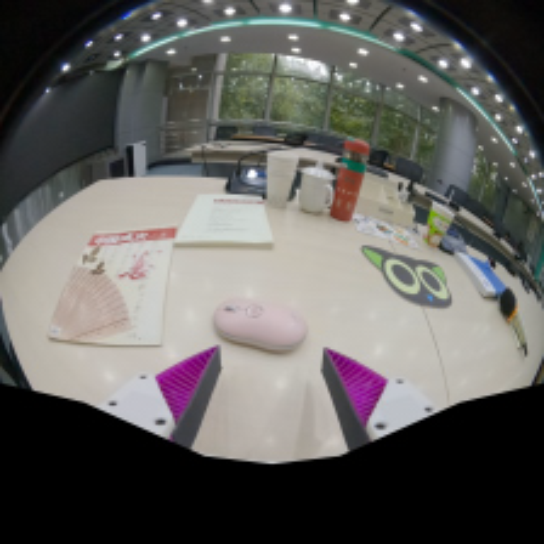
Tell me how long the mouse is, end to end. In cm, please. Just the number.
10.1
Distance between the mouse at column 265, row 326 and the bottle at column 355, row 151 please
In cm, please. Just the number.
45.2
